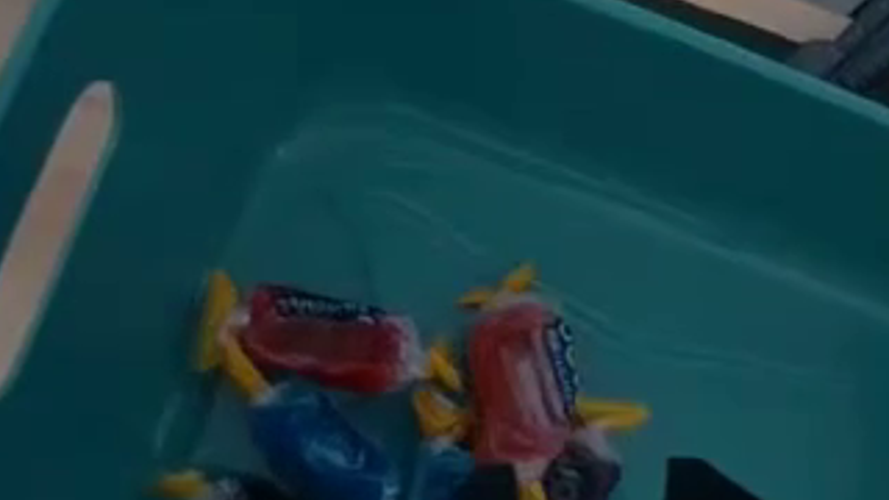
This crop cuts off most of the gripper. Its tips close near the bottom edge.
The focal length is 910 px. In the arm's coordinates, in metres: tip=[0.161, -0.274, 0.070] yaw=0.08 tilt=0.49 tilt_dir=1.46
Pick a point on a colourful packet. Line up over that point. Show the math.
Colourful packet: pixel (318, 337)
Spot straight below the gripper: (498, 475)
Gap right in the picture ≈ -0.036 m
Gap up in the picture ≈ 0.026 m
Picture right, in the arm's axes = (cos(yaw), sin(yaw)) = (cos(0.08), sin(0.08)) = (0.997, 0.080)
Picture up, in the arm's axes = (-sin(yaw), cos(yaw)) = (-0.080, 0.997)
Move = gap right × picture right + gap up × picture up = -0.036 × (0.997, 0.080) + 0.026 × (-0.080, 0.997) = (-0.038, 0.023) m
Target = tip + move = (0.161, -0.274) + (-0.038, 0.023) = (0.123, -0.251) m
Distance to move = √((-0.038)² + 0.023²) = 0.044 m
Lined up to begin with (within 0.02 m)? 0.044 ≥ 0.02, so no
